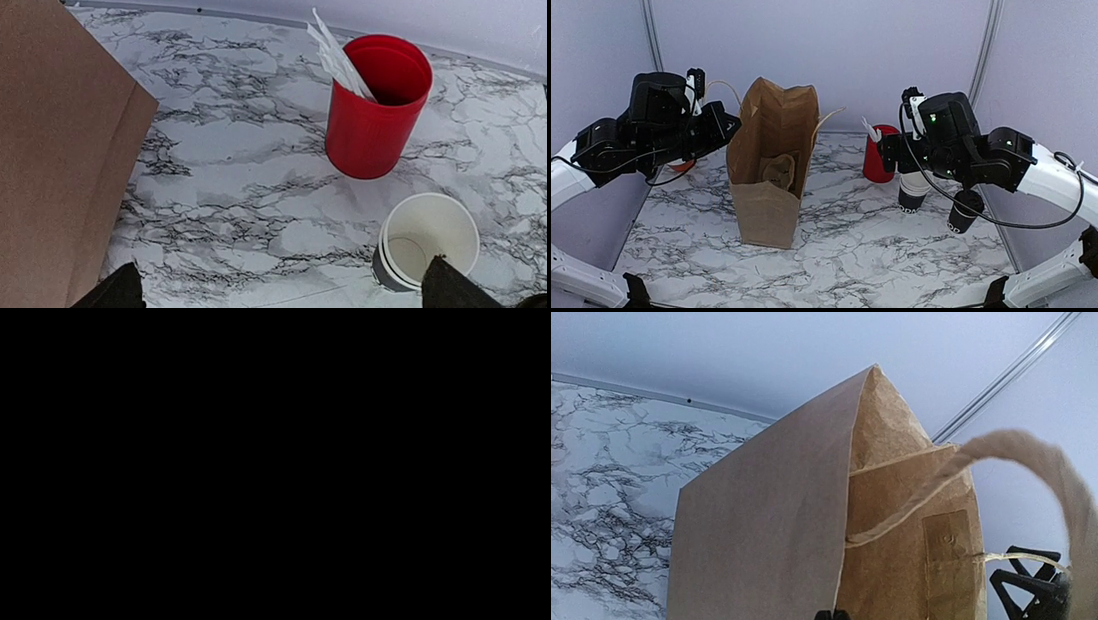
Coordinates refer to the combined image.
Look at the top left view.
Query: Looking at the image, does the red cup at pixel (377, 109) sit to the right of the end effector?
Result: yes
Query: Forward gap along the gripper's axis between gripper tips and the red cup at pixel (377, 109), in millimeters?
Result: ~221 mm
